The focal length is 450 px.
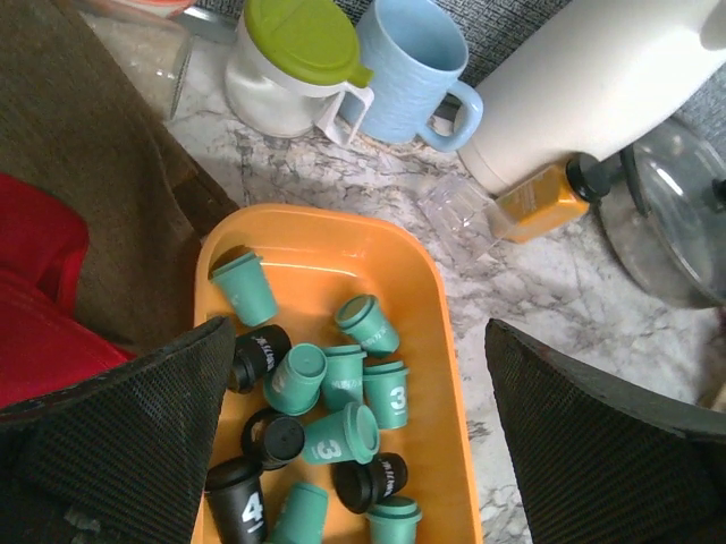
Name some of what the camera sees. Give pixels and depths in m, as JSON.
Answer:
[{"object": "green-lidded cup", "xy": [297, 57], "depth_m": 0.293}, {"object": "blue mug", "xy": [408, 68], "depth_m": 0.339}, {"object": "orange basket", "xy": [440, 340], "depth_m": 0.297}, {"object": "small orange bottle", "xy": [532, 206], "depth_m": 0.412}, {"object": "red cloth", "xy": [34, 295], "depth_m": 0.204}, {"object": "white jug", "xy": [613, 79], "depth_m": 0.344}]

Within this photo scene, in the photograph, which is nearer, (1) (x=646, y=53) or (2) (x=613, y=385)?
(2) (x=613, y=385)

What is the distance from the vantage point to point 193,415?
0.381 ft

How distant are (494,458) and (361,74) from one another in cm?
31.5

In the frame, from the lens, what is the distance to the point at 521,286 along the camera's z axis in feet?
1.474

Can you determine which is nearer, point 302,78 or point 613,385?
point 613,385

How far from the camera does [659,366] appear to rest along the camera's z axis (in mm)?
522

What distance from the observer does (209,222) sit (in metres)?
0.306

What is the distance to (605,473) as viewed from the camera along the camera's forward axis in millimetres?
74

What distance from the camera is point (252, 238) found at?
0.286 m

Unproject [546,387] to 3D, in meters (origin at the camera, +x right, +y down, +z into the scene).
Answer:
(0.041, 0.025, 0.098)

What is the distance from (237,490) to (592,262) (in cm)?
46.7

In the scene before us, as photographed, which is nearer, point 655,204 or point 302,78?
point 302,78

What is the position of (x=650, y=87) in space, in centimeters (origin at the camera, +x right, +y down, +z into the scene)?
(22.4, -14.5, 34.2)

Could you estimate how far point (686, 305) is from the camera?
53.0 centimetres

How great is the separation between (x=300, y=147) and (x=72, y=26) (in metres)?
0.173

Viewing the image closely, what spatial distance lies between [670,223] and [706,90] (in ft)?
0.577

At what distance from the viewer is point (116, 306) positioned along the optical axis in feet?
0.822
